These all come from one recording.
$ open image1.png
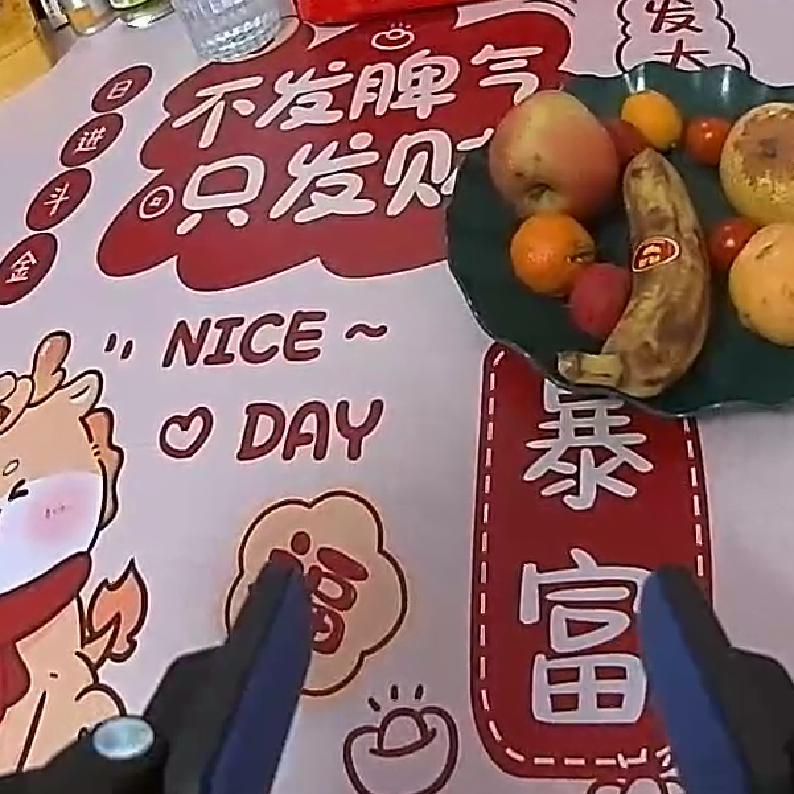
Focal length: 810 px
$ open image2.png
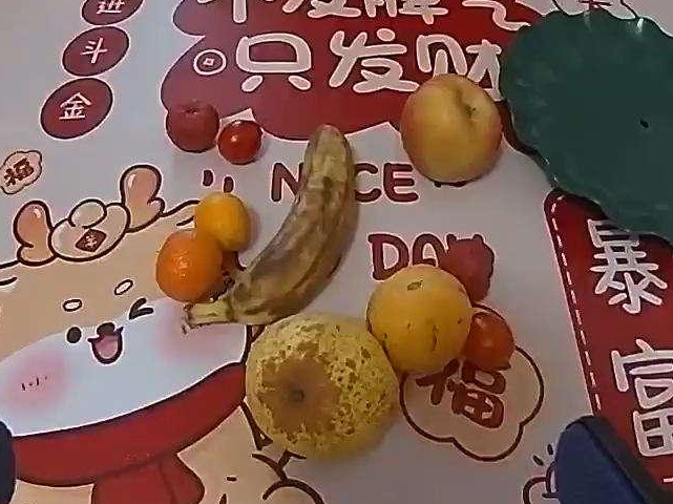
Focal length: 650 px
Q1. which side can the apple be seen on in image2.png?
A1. right

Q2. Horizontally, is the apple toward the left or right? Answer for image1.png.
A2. right

